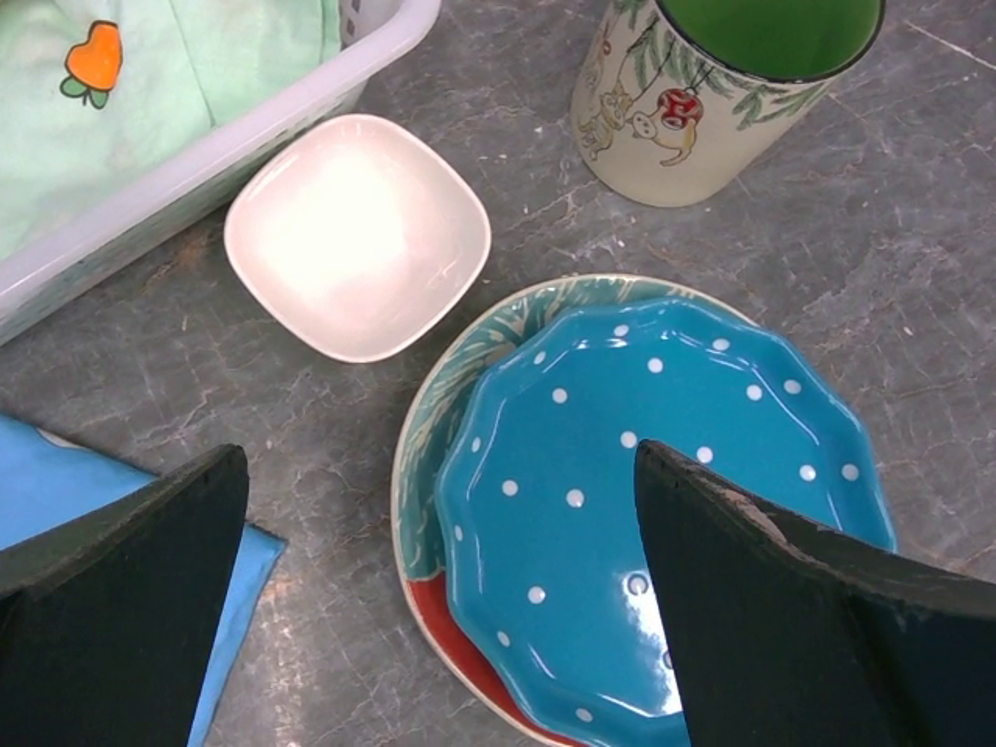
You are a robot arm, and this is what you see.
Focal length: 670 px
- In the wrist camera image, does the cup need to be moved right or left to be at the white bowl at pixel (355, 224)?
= left
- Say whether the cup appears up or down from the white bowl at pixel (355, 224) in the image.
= up
